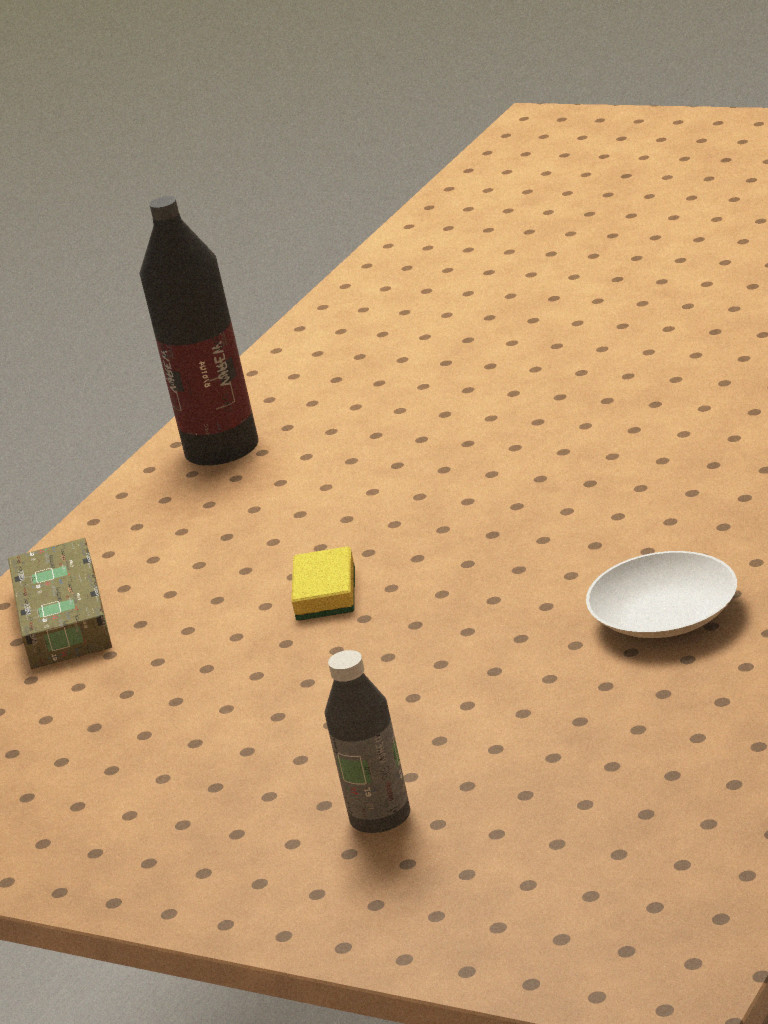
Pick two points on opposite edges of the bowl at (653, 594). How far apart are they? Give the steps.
Physical size ≈ 14.3 cm
Edge pixels: (587, 594), (733, 594)
Size in pixels = 733 − 587 = 146 px
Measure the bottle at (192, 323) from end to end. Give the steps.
Physical size ≈ 31.7 cm
Edge pixels: (161, 197), (226, 462)
Size in pixels = √((226 − 161)² + (462 − 197)²) = 273 px
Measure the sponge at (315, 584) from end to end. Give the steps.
Physical size ≈ 6.5 cm
Edge pixels: (292, 588), (354, 578)
Size in pixels = √((354 − 292)² + (588 − 578)²) = 63 px
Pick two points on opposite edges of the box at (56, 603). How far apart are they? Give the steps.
Physical size ≈ 8.7 cm
Edge pixels: (18, 613), (99, 593)
Size in pixels = √((99 − 18)² + (613 − 593)²) = 83 px
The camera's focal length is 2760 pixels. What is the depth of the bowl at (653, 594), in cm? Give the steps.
Distance = focal length × physical size ÷ size in pixels = 2760 × 14.3 ÷ 146 = 270.3 cm
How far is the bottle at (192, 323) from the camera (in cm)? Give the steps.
Distance = focal length × physical size ÷ size in pixels = 2760 × 31.7 ÷ 273 = 320.5 cm
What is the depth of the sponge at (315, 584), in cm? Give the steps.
Distance = focal length × physical size ÷ size in pixels = 2760 × 6.5 ÷ 63 = 284.8 cm
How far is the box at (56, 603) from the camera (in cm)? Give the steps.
Distance = focal length × physical size ÷ size in pixels = 2760 × 8.7 ÷ 83 = 289.3 cm
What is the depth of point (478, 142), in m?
3.877
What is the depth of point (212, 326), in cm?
309.2
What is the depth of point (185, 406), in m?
3.137
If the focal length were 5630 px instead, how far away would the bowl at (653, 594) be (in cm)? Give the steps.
Distance = focal length × physical size ÷ size in pixels = 5630 × 14.3 ÷ 146 = 551.4 cm
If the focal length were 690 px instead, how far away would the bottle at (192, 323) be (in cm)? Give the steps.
Distance = focal length × physical size ÷ size in pixels = 690 × 31.7 ÷ 273 = 80.1 cm
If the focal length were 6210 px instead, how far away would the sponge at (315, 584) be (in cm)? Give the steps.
Distance = focal length × physical size ÷ size in pixels = 6210 × 6.5 ÷ 63 = 640.7 cm
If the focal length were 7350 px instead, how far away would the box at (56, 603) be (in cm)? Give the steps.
Distance = focal length × physical size ÷ size in pixels = 7350 × 8.7 ÷ 83 = 770.4 cm
